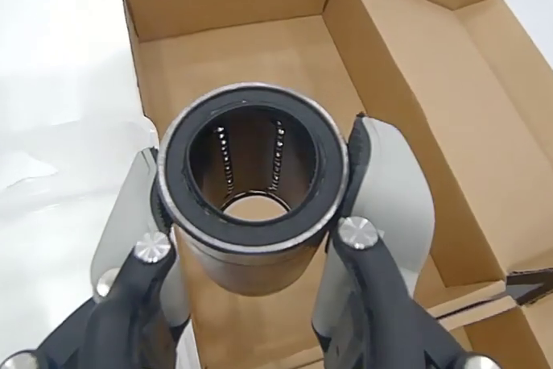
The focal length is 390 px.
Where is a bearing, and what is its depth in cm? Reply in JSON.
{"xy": [249, 254], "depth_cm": 9.7}
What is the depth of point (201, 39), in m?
0.394
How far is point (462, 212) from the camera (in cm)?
28.0
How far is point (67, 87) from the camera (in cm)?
36.0
